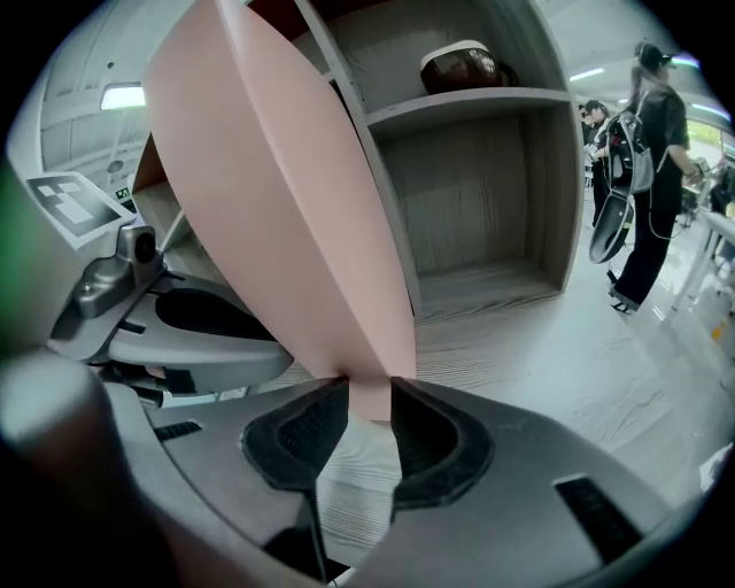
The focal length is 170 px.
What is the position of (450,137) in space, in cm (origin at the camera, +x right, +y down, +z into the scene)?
(13.2, -25.0, 21.1)

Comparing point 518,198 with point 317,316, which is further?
point 518,198

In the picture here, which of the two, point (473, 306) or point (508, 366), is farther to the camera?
point (473, 306)

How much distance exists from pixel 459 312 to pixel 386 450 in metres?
0.214

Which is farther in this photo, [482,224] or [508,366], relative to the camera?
[482,224]

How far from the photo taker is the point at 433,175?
10.16 inches

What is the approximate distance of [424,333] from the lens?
0.250 m

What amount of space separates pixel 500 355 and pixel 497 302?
9.7 cm

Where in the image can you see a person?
(650,172)

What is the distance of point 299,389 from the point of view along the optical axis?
0.082 metres

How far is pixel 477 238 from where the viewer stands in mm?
308

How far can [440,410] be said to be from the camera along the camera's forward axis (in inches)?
2.51

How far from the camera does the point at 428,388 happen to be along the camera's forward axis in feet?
0.291

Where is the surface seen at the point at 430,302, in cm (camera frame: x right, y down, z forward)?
(10.7, 2.1, 29.7)

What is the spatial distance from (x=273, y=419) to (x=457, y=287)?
32.4 cm

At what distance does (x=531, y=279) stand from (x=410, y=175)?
0.285 meters

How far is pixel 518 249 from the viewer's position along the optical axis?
0.295 metres

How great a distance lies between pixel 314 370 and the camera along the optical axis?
0.116 metres
